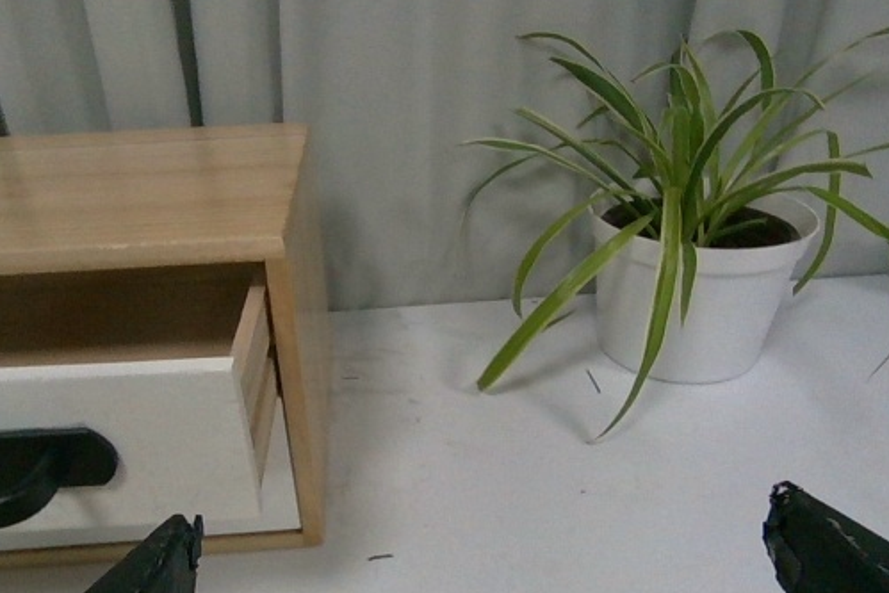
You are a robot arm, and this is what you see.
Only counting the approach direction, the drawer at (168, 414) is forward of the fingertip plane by 6.0 in.
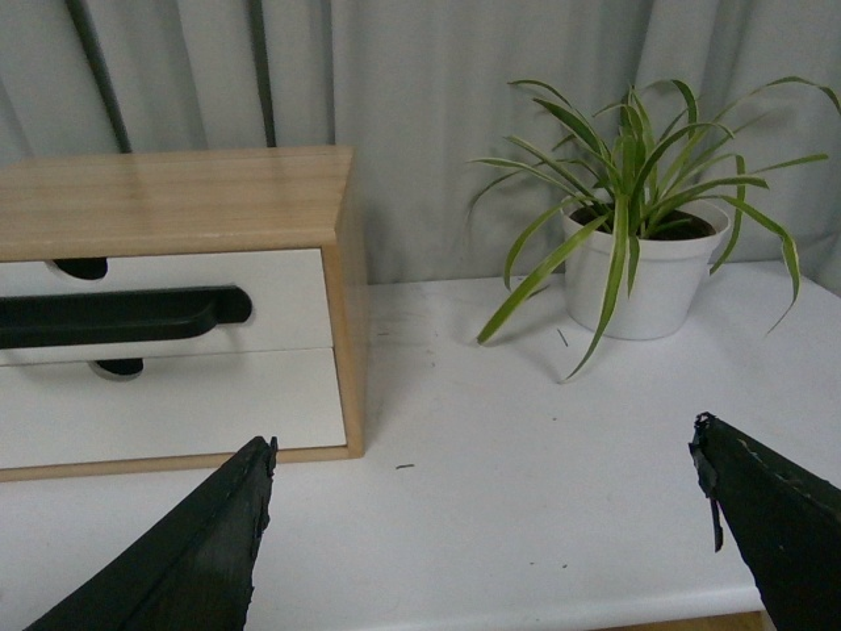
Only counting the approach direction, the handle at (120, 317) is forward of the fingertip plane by 8.8 in.
